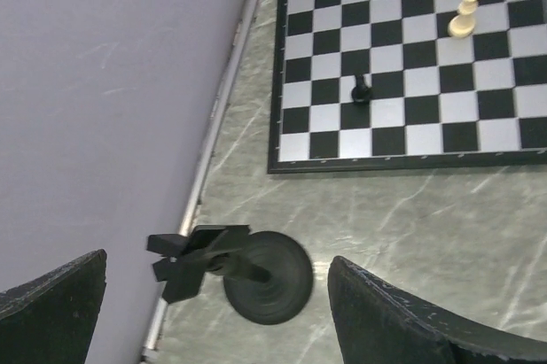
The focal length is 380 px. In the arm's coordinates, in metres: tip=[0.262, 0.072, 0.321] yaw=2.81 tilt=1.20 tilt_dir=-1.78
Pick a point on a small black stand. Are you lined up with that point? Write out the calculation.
Small black stand: pixel (231, 247)
Going straight down, the gripper lands at: (311, 306)
Offset right in the picture ≈ -0.023 m
Offset up in the picture ≈ 0.024 m
Picture right, in the arm's axes = (cos(yaw), sin(yaw)) = (cos(2.81), sin(2.81)) = (-0.946, 0.326)
Picture up, in the arm's axes = (-sin(yaw), cos(yaw)) = (-0.326, -0.946)
Move = offset right * picture right + offset up * picture up = -0.023 * (-0.946, 0.326) + 0.024 * (-0.326, -0.946) = (0.014, -0.030) m
New position = tip + move = (0.262, 0.072) + (0.014, -0.030) = (0.276, 0.042) m
Distance to move = sqrt(0.014^2 + (-0.030)^2) = 0.033 m
Lined up (within 0.02 m)? 0.033 >= 0.02, so no
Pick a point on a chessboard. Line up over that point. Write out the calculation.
Chessboard: pixel (472, 106)
Going straight down, the gripper lands at: (311, 306)
Offset right in the picture ≈ 0.185 m
Offset up in the picture ≈ 0.205 m
Picture right, in the arm's axes = (cos(yaw), sin(yaw)) = (cos(2.81), sin(2.81)) = (-0.946, 0.326)
Picture up, in the arm's axes = (-sin(yaw), cos(yaw)) = (-0.326, -0.946)
Move = offset right * picture right + offset up * picture up = 0.185 * (-0.946, 0.326) + 0.205 * (-0.326, -0.946) = (-0.242, -0.134) m
New position = tip + move = (0.262, 0.072) + (-0.242, -0.134) = (0.020, -0.062) m
Distance to move = sqrt((-0.242)^2 + (-0.134)^2) = 0.277 m
Lined up already (within 0.02 m)? 0.277 >= 0.02, so no
